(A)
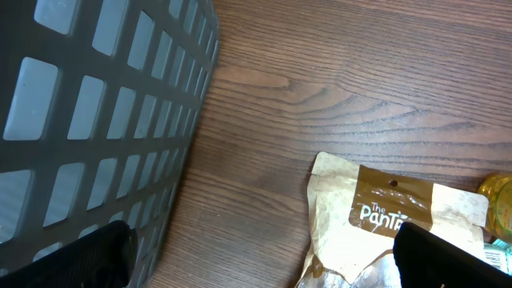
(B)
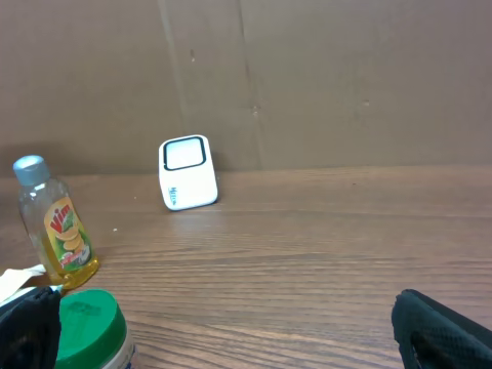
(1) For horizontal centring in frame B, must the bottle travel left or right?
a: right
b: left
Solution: a
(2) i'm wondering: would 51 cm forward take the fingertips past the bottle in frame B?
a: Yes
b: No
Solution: a
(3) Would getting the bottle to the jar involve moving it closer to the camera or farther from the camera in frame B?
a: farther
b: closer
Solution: b
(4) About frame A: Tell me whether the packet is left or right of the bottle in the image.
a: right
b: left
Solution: b
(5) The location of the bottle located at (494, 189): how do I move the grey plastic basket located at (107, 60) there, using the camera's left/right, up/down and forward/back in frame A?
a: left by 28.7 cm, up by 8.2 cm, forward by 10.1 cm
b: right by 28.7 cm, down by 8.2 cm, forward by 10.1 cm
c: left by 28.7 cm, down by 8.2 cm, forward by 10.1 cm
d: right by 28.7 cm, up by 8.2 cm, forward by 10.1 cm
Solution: b
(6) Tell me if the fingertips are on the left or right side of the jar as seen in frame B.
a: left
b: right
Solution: b
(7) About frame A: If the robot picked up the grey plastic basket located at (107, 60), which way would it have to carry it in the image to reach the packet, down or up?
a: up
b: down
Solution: b
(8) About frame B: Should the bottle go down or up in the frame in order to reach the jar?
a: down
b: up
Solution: a
